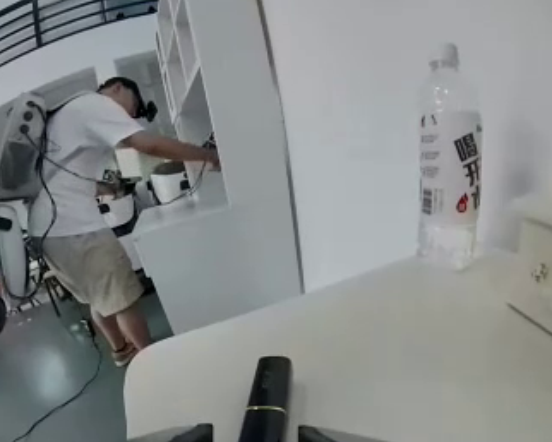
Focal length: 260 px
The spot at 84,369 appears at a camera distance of 1268 mm.
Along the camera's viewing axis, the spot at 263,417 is 96 mm out.
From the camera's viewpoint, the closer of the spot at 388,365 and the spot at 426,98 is the spot at 388,365.
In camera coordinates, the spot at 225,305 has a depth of 980 mm.
